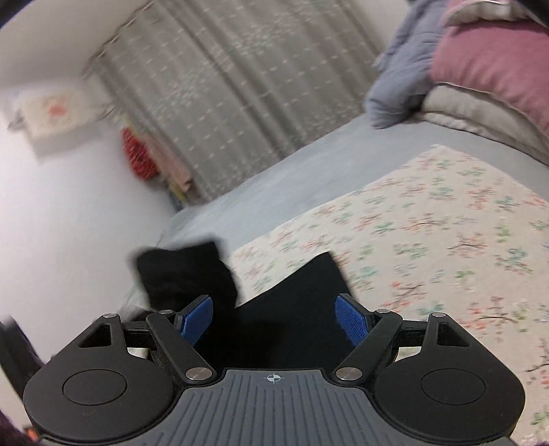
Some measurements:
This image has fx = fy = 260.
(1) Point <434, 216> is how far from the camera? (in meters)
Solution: 0.33 m
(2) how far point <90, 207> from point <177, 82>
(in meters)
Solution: 1.31 m
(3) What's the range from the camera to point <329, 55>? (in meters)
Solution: 1.65 m
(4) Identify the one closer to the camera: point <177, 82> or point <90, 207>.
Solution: Point <90, 207>
